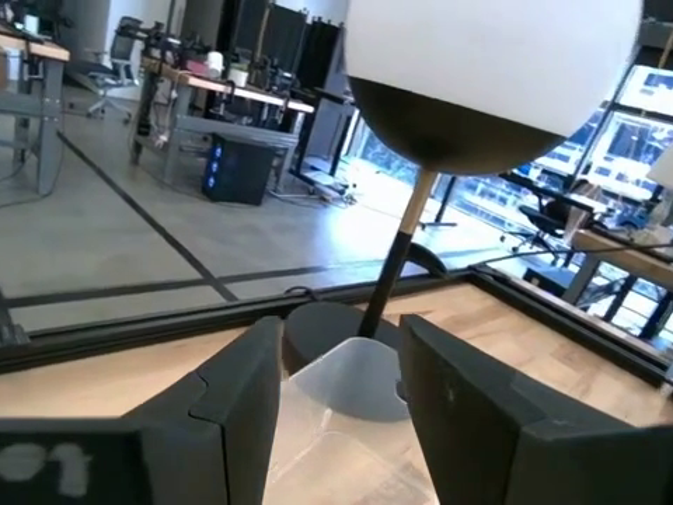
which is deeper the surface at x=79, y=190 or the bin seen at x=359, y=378 My answer is the surface at x=79, y=190.
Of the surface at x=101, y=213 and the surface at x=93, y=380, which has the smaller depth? The surface at x=93, y=380 is closer to the camera.
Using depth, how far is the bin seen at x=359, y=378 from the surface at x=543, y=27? It's about 0.27 meters.
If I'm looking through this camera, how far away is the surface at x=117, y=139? Around 4.26 meters.
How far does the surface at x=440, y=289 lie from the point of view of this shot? Its depth is about 0.73 meters.
